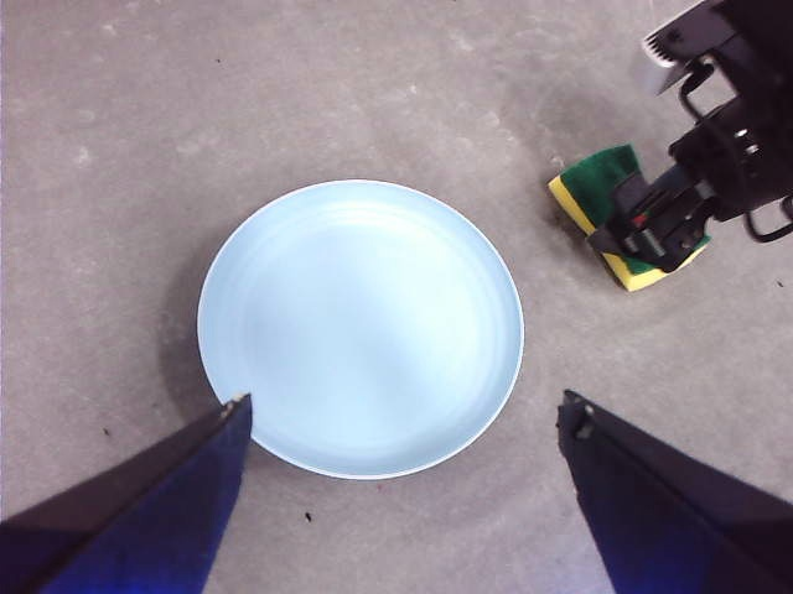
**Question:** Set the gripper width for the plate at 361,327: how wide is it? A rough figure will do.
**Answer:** Around 20 cm, I'd say.

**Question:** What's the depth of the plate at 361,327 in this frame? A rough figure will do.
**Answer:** Approximately 37 cm.

